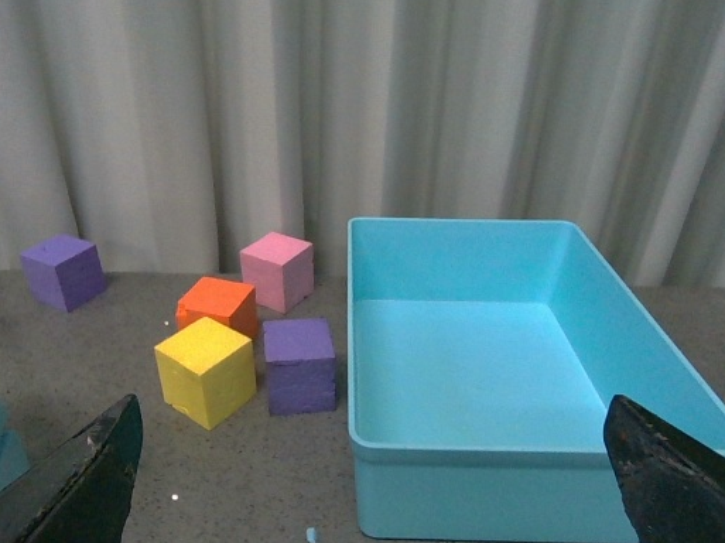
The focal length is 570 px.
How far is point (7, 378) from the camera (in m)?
0.537
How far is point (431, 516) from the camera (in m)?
0.364
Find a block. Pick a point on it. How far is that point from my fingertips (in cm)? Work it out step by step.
Where the fingertips would meet: at (360, 410), depth ≈ 10.0 cm
Block: at (207, 365), depth ≈ 45.2 cm
Forward = object depth - fingertip depth = 45.2 - 10.0 = 35.2 cm
Right of the fingertips ≈ -9.5 cm
Down from the fingertips ≈ 4.3 cm
Total distance = √(forward² + right² + down²) = √(35.2² + (-9.5)² + 4.3²) = 36.7 cm
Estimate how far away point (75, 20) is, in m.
0.578
